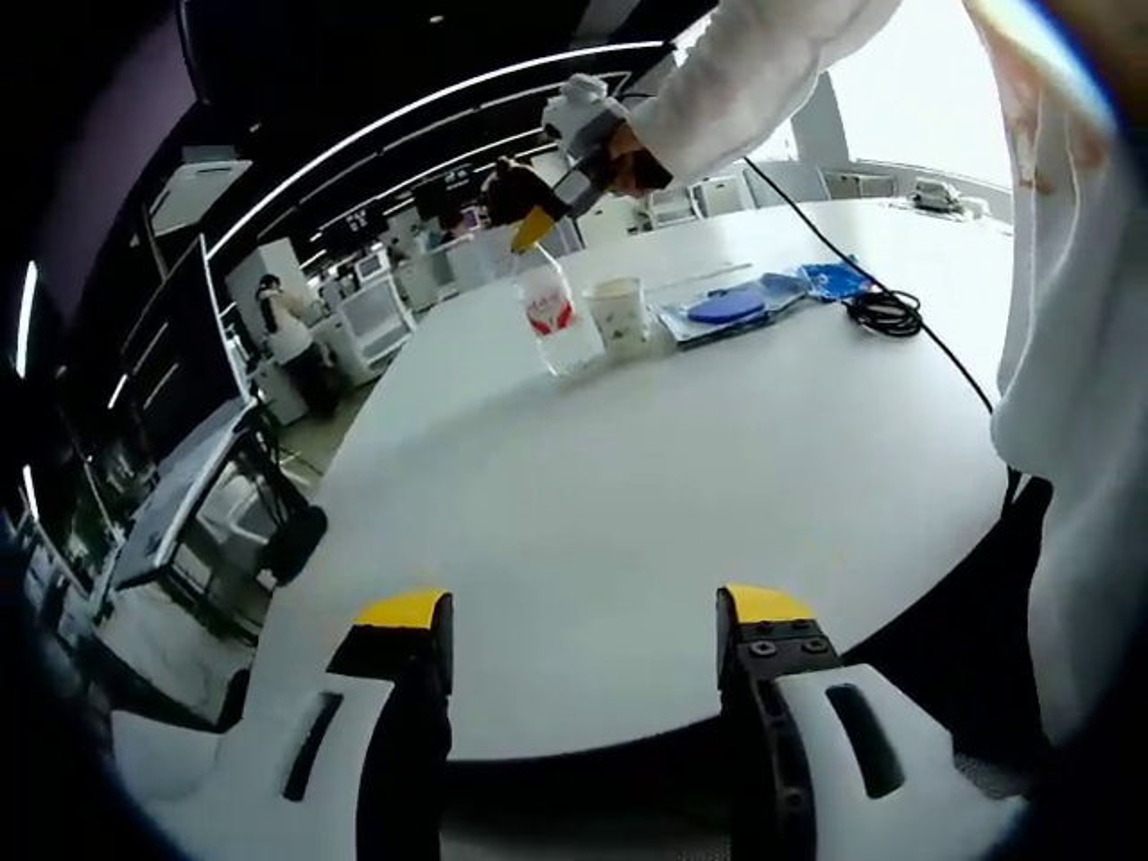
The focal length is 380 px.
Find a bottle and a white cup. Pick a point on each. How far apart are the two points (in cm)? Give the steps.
Bottle: pixel (540, 277), depth: about 35.1 cm
White cup: pixel (616, 304), depth: about 37.5 cm
Offset across the image: about 7.8 cm
Depth offset = 37.5 - 35.1 = 2.4 cm
Distance = sqrt(offset across the image^2 + depth offset^2) = sqrt(7.8^2 + 2.4^2) = 8.2 cm
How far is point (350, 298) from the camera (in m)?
2.143
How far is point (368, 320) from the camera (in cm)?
227.0
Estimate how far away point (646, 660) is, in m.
0.167
